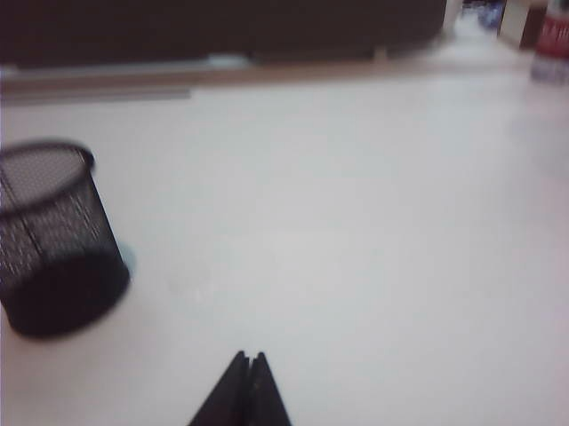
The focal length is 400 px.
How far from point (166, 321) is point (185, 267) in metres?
0.05

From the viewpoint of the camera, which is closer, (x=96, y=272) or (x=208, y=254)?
(x=96, y=272)

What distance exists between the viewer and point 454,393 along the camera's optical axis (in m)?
0.23

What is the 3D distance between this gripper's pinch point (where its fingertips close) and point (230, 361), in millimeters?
164

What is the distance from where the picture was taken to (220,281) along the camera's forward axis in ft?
1.00

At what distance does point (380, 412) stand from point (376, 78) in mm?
565

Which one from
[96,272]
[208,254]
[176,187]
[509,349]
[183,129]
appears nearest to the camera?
[509,349]

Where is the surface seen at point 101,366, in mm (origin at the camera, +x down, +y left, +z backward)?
(95, 116, -251)

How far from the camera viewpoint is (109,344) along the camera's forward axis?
26.4cm

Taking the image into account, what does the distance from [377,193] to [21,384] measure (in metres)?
0.31

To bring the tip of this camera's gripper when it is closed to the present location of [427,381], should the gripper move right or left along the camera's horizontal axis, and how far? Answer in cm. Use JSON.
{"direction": "right", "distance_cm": 8.8}

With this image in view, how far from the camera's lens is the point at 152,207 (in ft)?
1.28

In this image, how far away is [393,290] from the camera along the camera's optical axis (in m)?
0.29

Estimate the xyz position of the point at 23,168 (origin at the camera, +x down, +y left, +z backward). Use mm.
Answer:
(-29, 176, -269)

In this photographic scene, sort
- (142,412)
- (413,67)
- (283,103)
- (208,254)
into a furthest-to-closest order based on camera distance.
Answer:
(413,67) → (283,103) → (208,254) → (142,412)

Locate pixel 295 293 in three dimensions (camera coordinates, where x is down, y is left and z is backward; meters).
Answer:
(0.059, -0.004, -0.292)

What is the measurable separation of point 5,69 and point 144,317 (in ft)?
2.35

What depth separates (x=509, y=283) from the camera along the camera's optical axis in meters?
0.29

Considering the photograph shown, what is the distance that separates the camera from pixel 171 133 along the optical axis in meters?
0.52

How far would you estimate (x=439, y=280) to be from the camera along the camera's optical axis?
0.970 ft

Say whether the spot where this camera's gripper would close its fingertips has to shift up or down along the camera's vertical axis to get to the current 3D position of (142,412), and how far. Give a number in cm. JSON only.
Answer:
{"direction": "down", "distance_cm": 7.5}

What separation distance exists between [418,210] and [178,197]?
9.04 inches

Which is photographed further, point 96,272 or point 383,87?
point 383,87

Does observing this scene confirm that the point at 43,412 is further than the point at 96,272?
No

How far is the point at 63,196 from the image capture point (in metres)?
0.23

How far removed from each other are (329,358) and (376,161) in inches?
9.91

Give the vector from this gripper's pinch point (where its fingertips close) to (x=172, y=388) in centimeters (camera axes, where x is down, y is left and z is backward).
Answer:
(6.6, 5.9, -14.1)
